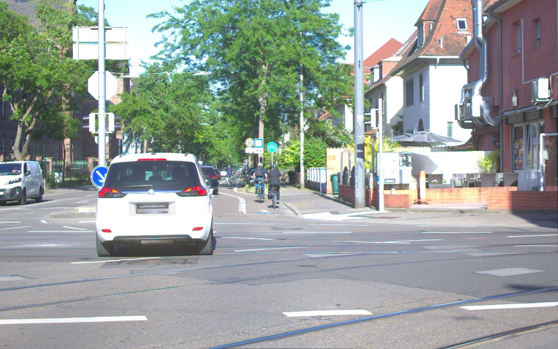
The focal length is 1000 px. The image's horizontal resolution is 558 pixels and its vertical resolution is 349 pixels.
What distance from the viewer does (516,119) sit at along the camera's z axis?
127ft

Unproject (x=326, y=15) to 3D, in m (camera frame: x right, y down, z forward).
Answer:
(3.24, -10.06, 65.02)

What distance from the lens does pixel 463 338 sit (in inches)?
341

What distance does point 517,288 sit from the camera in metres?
12.1

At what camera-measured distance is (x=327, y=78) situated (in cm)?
6064

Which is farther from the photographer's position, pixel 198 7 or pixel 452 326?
pixel 198 7

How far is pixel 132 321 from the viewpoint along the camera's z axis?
30.9 feet

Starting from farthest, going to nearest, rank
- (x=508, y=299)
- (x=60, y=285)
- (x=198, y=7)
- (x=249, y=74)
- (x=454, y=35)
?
(x=249, y=74)
(x=198, y=7)
(x=454, y=35)
(x=60, y=285)
(x=508, y=299)

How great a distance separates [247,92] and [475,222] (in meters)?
45.1

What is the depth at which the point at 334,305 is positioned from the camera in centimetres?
1056

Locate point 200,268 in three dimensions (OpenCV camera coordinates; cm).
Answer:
(-110, 139, 1435)

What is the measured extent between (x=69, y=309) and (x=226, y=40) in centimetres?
5547

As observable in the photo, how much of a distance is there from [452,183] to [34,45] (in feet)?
128

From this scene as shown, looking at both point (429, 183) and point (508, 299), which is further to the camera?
point (429, 183)

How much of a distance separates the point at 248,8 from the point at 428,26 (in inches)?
550

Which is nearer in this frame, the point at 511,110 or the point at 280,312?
the point at 280,312

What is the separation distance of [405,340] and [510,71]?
104ft

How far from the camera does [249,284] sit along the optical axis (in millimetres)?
12212

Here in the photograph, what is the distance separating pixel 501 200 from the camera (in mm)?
28194

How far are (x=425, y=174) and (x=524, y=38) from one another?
650cm

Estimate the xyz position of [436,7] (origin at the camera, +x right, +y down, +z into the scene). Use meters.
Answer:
(9.42, -9.60, 59.03)

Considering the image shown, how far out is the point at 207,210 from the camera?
48.6 ft

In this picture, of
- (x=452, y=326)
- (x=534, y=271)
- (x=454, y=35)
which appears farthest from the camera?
(x=454, y=35)
